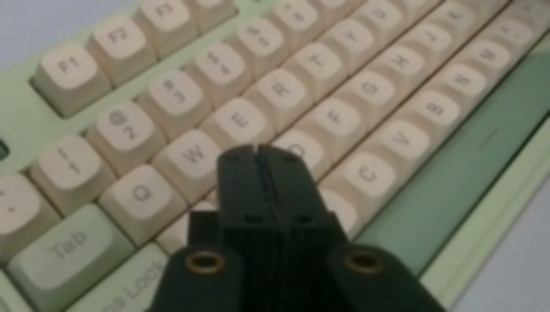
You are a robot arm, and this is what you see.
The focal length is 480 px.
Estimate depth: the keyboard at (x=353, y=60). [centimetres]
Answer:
16.8 cm
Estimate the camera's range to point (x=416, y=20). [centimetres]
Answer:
19.2 cm
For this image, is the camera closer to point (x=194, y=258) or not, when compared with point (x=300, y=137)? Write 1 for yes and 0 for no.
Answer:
1
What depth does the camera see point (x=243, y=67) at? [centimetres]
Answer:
15.1 cm
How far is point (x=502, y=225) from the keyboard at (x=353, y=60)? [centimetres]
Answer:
6.9 cm
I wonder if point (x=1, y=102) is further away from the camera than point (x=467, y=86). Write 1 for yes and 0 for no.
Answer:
0
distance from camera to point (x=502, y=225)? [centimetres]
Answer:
15.1 cm
